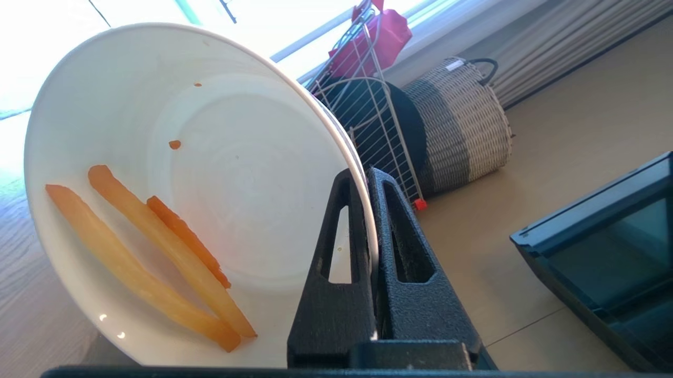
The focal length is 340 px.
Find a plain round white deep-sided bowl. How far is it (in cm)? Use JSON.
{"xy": [157, 84], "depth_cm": 11.6}
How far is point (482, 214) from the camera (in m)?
1.00
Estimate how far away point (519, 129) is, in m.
1.19
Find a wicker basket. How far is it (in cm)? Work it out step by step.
Position in the image: (452, 95)
Endpoints: (445, 60), (470, 181)
Span in the image = sqrt((470 - 445)^2 + (181 - 60)^2) = 124 px
Actual span ≈ 40.0 cm
Depth = focal length * actual span / span in the image = 340 * 40.0 / 124 = 109.7 cm
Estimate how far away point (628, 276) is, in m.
0.60
